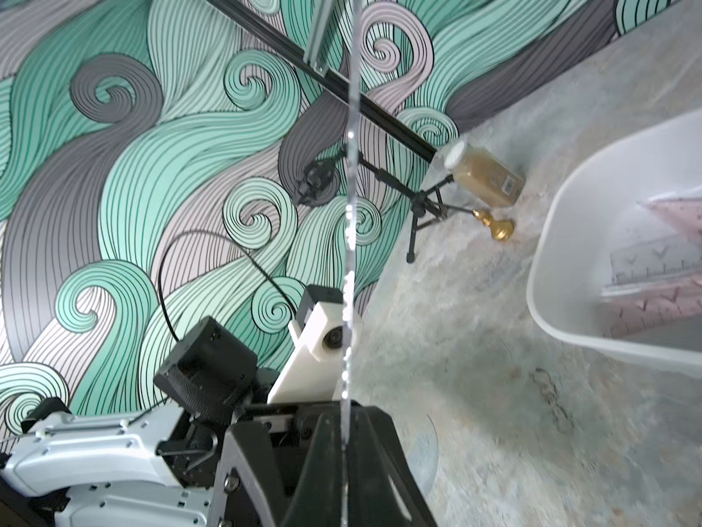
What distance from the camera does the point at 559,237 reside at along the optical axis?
0.269m

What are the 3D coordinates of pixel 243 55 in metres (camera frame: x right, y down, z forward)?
(-0.263, -0.472, 0.701)

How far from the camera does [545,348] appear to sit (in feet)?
0.930

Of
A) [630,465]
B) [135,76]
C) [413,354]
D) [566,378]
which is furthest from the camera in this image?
[135,76]

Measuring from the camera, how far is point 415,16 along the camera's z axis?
531mm

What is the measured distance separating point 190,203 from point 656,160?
2.510 ft

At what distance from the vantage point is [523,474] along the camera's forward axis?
25.4 cm

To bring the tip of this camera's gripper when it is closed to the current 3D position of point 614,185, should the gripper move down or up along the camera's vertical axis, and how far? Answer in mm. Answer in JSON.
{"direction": "up", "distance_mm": 115}

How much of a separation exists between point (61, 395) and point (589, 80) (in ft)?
3.589

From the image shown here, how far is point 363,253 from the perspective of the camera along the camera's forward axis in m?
0.789

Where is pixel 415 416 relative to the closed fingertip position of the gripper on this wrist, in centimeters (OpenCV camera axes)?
(9.0, 14.2, 30.7)

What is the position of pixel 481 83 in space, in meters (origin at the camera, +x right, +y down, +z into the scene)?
(0.252, -0.326, 0.581)

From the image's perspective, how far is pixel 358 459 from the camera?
0.074m

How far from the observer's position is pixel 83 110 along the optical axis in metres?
0.622

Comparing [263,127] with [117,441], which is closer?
[117,441]

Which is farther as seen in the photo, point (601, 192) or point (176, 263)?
point (176, 263)

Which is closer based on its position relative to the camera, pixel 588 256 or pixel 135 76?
pixel 588 256

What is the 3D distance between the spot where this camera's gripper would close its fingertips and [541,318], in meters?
0.201

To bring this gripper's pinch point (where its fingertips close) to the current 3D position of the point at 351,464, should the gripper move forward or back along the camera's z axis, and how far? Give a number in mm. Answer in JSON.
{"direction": "back", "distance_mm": 22}

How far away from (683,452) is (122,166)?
90.5cm

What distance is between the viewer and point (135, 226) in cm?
65.4

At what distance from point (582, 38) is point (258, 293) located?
73.8 centimetres

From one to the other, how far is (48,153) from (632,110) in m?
0.990

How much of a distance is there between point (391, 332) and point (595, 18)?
0.529m

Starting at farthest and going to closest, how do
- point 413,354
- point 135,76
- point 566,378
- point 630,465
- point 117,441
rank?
1. point 135,76
2. point 413,354
3. point 117,441
4. point 566,378
5. point 630,465

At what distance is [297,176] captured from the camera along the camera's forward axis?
0.741m

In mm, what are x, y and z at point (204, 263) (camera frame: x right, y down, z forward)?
(-352, 0, 694)
